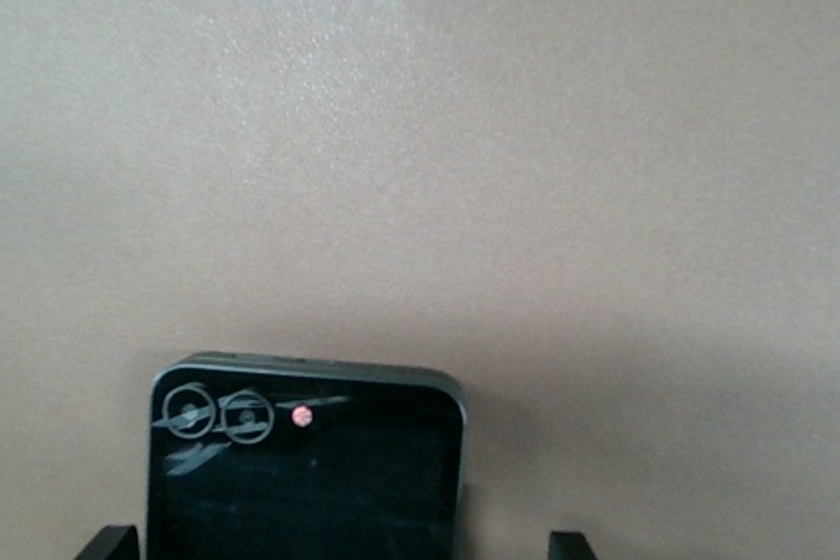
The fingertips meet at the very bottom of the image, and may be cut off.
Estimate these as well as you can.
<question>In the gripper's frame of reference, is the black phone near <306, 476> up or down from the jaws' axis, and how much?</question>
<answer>2.1 cm up in the tool frame.</answer>
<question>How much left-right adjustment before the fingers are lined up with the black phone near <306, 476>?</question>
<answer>Best guess: 0.9 cm to the left.</answer>
